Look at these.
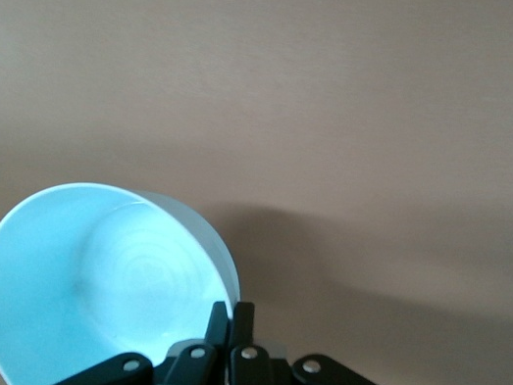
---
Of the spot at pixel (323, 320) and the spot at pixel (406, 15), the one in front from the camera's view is the spot at pixel (406, 15).
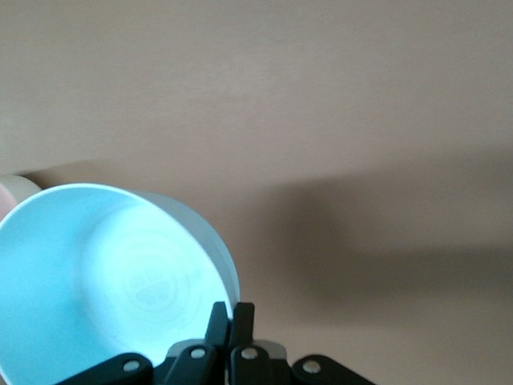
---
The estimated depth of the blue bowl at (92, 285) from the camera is 7.9 in.
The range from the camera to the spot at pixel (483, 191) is 10.1 in.
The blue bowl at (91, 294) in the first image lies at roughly 8.0 in from the camera.
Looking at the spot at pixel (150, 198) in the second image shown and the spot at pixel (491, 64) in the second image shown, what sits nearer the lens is the spot at pixel (150, 198) in the second image shown.
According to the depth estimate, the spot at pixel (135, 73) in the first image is 10.5 in from the camera.
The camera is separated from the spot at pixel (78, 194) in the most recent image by 6.6 in.
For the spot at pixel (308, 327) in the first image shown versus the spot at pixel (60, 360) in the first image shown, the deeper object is the spot at pixel (308, 327) in the first image shown.
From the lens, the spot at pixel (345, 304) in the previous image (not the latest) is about 9.4 in away.
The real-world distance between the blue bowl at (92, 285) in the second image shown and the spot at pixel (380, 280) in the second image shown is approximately 8.1 in.
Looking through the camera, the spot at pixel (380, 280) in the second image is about 11.6 in away.
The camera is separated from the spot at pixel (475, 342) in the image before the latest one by 8.6 in.
